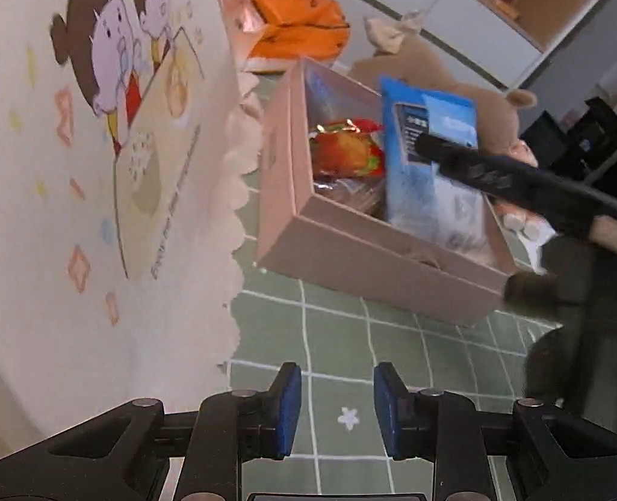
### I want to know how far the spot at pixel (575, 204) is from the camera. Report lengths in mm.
184 millimeters

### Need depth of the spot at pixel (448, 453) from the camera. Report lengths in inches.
2.8 inches

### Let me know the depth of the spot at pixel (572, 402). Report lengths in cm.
19.8 centimeters

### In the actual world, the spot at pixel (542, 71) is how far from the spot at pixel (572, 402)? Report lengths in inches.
126.6 inches

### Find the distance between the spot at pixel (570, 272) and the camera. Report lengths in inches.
8.0 inches

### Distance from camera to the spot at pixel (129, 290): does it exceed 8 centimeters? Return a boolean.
true

